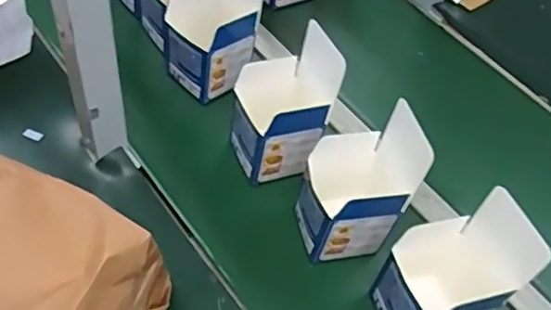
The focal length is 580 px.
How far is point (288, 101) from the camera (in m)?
0.634
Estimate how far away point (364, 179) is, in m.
0.579
